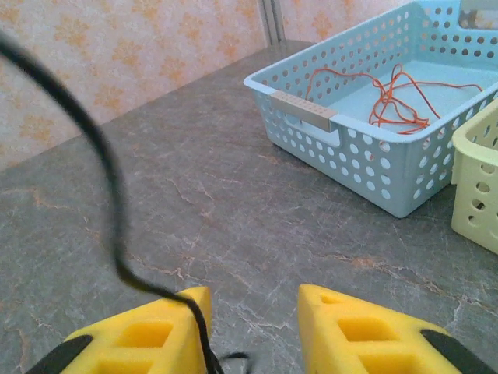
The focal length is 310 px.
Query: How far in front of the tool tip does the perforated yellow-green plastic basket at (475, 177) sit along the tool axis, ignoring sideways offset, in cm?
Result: 9.3
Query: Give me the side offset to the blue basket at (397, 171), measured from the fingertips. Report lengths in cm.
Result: 9.9 right
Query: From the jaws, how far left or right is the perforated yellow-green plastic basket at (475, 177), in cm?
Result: 13.1 right
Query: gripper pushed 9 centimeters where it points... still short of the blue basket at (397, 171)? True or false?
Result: True.
